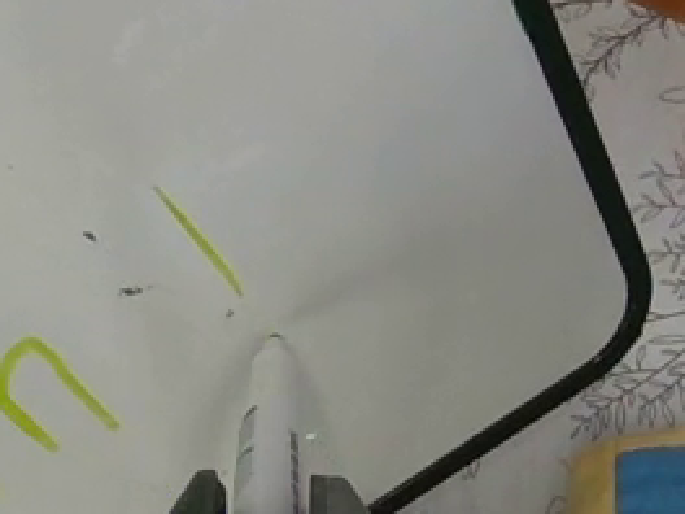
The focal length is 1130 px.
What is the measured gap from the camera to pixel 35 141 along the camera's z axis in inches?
7.41

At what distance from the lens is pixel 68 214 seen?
196 mm

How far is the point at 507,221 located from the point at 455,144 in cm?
2.2

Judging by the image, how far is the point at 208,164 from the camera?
20.1cm

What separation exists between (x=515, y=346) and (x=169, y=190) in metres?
0.085

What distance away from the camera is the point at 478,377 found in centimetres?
24.2

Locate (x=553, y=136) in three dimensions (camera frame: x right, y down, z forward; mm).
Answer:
(41, -23, 224)

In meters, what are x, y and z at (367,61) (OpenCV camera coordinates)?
(0.004, -0.034, 0.203)

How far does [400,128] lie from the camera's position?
211 millimetres

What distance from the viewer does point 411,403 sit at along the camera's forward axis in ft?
0.783

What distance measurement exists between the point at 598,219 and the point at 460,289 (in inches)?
1.29

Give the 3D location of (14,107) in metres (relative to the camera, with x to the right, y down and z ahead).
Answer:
(-0.054, -0.024, 0.185)

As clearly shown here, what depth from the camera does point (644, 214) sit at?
293mm

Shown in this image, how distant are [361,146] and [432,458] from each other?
0.250ft

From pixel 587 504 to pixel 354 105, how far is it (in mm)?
109

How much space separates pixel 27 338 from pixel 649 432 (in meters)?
0.145

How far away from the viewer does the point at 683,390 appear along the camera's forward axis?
0.897 ft

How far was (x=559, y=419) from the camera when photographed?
0.274 meters
